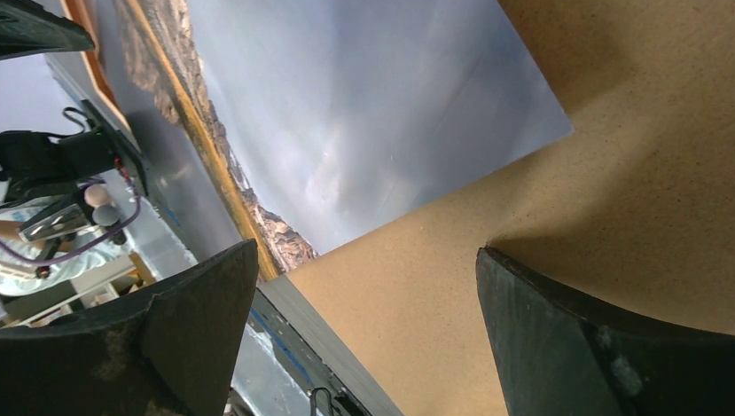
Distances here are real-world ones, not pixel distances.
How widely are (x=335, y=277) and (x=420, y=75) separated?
161 mm

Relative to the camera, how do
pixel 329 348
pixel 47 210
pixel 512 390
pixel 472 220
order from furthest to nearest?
pixel 47 210 → pixel 329 348 → pixel 472 220 → pixel 512 390

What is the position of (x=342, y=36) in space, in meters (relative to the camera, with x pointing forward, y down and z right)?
(0.142, -0.063, -0.009)

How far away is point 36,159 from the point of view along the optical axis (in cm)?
50.4

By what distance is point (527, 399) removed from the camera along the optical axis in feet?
0.33

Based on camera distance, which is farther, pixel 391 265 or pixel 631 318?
pixel 391 265

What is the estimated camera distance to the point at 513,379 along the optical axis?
0.11m

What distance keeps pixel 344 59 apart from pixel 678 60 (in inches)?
4.03

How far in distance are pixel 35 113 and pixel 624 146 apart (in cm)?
100.9

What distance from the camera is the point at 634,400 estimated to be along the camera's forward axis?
6.1 centimetres

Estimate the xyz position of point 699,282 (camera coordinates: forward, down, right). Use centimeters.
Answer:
(10.4, 2.1, 9.2)

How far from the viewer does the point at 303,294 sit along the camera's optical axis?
12.25 inches

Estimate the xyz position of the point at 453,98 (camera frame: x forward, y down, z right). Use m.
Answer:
(0.125, -0.036, 0.028)

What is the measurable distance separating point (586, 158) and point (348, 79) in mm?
88

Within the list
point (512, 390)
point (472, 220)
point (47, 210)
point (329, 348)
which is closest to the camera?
point (512, 390)

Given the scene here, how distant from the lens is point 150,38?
0.956 ft

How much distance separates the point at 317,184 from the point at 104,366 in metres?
0.13

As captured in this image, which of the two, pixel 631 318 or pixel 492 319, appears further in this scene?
pixel 492 319

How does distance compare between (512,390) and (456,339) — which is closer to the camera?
(512,390)

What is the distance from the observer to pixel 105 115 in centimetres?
57.1

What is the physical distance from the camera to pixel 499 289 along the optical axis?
0.400ft

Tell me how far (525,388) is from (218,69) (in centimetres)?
21.2

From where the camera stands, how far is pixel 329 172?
18.1 cm
